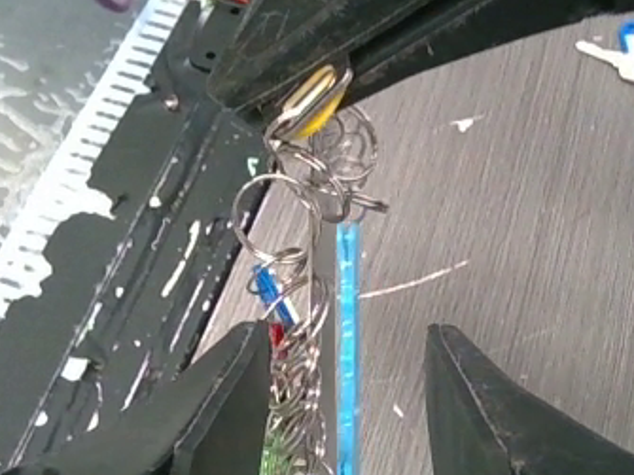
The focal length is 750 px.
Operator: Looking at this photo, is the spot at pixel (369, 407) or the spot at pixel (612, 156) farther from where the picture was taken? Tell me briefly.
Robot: Farther: the spot at pixel (612, 156)
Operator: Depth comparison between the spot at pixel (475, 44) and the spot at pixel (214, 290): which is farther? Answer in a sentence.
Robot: That would be the spot at pixel (214, 290).
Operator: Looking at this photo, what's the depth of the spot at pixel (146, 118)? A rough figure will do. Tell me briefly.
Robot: Maybe 48 cm.
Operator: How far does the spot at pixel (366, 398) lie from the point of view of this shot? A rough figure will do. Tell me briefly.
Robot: Maybe 40 cm.
